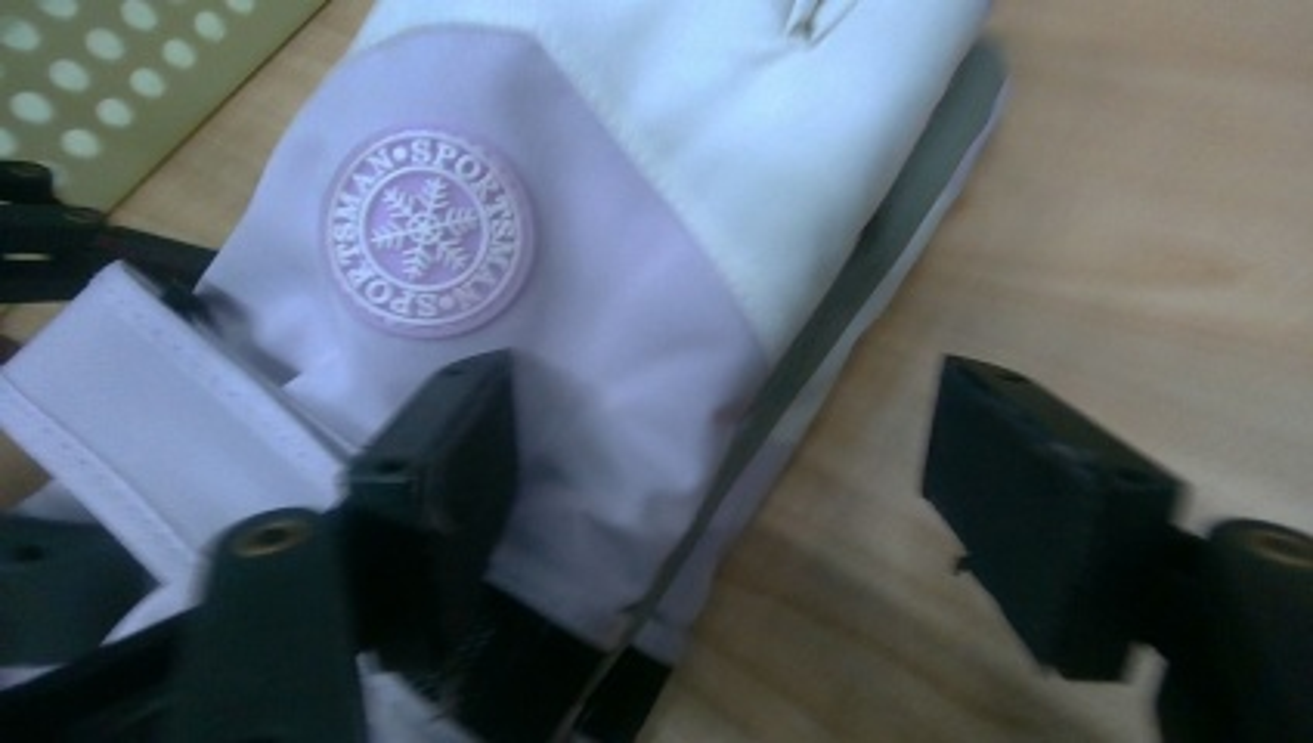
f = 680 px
For the round snowflake badge, the width is 1.3 inches.
Of the basket and the round snowflake badge, the lower depth value goes to the round snowflake badge.
